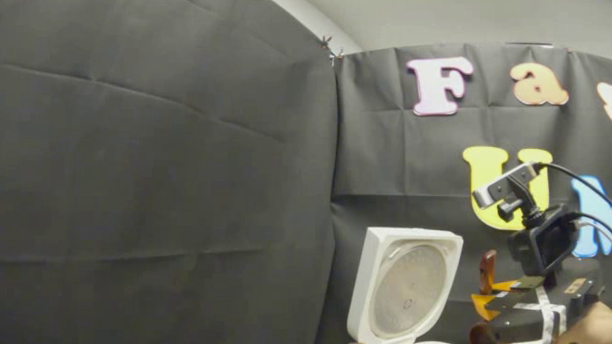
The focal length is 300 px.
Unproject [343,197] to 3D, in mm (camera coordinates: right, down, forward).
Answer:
(152, 115, 1198)

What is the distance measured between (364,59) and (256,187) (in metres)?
1.008

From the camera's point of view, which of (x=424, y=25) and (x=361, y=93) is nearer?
(x=361, y=93)

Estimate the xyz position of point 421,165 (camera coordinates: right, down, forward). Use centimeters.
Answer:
(44.7, -4.4, 108.9)

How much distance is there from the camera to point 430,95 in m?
1.171

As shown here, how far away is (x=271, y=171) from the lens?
96.5cm

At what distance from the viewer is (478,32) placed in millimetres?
2339

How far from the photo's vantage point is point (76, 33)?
42.4cm

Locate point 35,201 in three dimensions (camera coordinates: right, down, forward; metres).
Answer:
(-0.472, 0.030, 0.359)

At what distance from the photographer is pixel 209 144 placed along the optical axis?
751 mm

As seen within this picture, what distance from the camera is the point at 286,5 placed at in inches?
89.05

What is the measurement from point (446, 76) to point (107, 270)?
1430 mm

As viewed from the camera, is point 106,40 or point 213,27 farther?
point 213,27

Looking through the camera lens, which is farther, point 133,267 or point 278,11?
point 278,11

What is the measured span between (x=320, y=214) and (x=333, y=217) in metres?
0.061

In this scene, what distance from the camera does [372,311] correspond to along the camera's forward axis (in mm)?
466

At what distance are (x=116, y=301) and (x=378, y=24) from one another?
338.2 cm

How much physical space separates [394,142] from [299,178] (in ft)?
1.421

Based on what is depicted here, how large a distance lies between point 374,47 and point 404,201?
2890 mm

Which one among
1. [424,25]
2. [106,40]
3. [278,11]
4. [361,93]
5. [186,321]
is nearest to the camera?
[106,40]

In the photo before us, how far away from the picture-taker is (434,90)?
3.837ft

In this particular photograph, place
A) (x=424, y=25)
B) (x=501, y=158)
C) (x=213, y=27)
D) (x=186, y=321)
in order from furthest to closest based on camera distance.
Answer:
(x=424, y=25)
(x=501, y=158)
(x=213, y=27)
(x=186, y=321)

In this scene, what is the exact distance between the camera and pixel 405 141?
1160 mm
